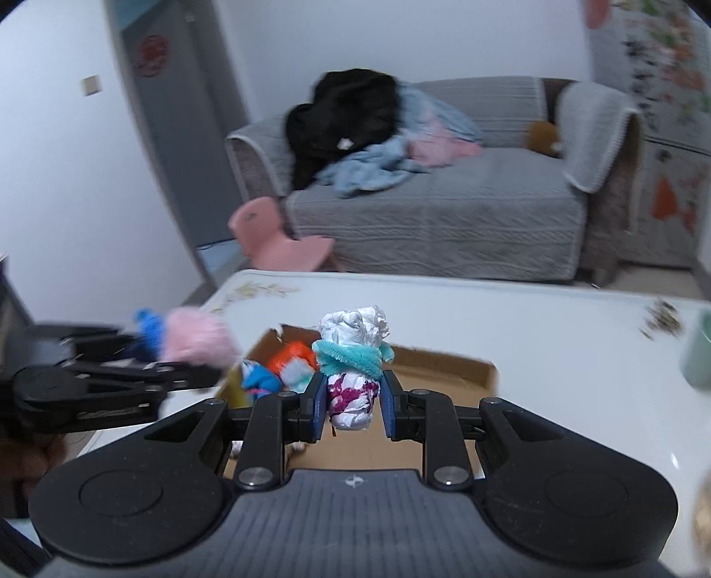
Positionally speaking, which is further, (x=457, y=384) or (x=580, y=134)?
(x=580, y=134)

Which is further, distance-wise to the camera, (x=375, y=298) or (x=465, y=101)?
(x=465, y=101)

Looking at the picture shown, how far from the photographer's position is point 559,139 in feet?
2.39

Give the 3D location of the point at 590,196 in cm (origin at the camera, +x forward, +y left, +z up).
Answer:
(64.5, -56.7, 30.8)

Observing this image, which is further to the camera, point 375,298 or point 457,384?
point 375,298

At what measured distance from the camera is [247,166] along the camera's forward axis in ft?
2.70

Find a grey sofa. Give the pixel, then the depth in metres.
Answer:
[445,209], 0.797 metres

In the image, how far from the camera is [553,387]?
10.74 inches

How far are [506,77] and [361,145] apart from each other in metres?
0.53

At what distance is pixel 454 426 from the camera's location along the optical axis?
77mm

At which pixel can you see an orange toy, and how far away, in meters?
[293,354], 0.325 meters

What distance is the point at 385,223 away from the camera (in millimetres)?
862

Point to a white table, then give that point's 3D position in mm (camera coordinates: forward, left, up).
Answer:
[556, 338], at (311, -204, -24)

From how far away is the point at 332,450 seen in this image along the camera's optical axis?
0.872 feet

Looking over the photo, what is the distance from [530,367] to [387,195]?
657 millimetres

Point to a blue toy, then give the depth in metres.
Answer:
[260,378], 0.282 metres

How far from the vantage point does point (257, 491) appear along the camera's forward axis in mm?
54

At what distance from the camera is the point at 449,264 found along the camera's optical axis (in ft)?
2.97

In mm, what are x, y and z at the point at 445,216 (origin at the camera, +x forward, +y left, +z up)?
(808, -202, 263)

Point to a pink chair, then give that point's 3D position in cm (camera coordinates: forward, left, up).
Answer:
(276, 236), at (90.3, 27.2, 23.4)

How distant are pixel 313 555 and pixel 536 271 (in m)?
0.94

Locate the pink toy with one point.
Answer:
[196, 338]

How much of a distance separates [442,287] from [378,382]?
0.974ft
